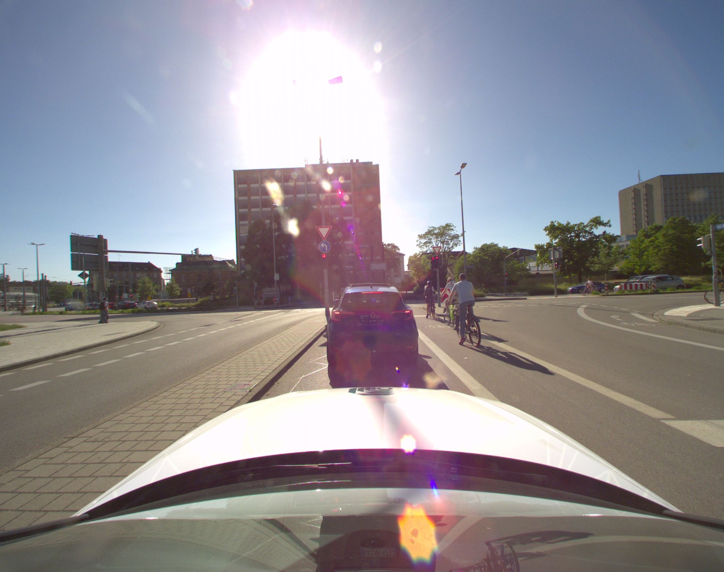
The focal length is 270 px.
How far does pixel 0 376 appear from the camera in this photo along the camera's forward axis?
19.1 feet

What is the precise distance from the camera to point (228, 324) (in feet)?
43.4

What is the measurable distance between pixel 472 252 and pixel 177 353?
45.8 m

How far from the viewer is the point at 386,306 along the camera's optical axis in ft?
16.7

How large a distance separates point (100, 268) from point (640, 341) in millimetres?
28692

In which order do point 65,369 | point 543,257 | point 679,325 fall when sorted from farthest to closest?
point 543,257 → point 679,325 → point 65,369

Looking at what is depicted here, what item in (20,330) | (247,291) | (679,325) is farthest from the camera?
(247,291)

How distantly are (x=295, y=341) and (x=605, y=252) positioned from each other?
44.9 m

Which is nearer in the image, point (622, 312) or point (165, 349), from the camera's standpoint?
point (165, 349)

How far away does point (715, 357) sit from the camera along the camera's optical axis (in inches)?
209

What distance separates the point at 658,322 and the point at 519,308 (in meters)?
5.94

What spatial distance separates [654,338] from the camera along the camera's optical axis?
7.18 metres

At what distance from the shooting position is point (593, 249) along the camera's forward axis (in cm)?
4103

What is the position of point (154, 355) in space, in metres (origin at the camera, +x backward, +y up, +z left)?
(-6.91, -1.80, 5.44)

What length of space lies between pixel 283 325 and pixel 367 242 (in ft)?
230

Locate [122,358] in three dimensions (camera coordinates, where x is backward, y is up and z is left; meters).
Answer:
(-6.80, -1.84, 6.15)

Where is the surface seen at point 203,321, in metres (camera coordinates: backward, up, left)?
(-16.54, -2.21, 10.01)

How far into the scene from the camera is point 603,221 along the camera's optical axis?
43.6 m

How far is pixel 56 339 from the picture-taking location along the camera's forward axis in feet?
37.7

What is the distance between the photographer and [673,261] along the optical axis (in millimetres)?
45549

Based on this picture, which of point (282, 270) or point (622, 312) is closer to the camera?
point (622, 312)

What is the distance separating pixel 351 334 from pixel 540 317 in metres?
10.4

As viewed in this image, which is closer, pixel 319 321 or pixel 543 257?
pixel 319 321
